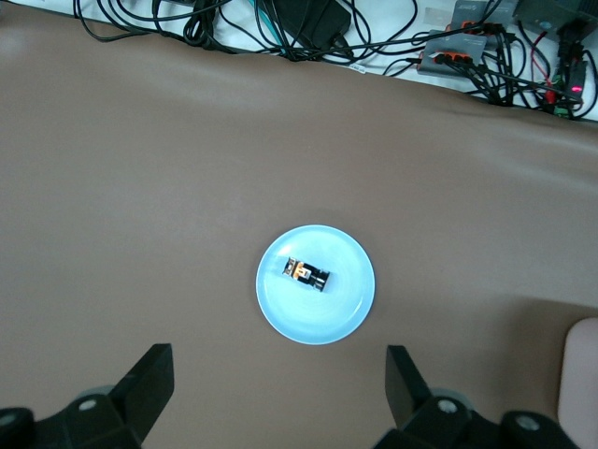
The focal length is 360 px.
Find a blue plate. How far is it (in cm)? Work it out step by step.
Position in the image: (308, 315)
Edges: (256, 284), (374, 284)
Apparent span = 374 - 256 = 118 px
True span: about 18.5 cm
Depth = focal length * true span / apparent span = 360 * 18.5 / 118 = 56.4 cm
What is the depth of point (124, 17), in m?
0.630
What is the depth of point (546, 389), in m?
0.568
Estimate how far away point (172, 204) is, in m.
0.597
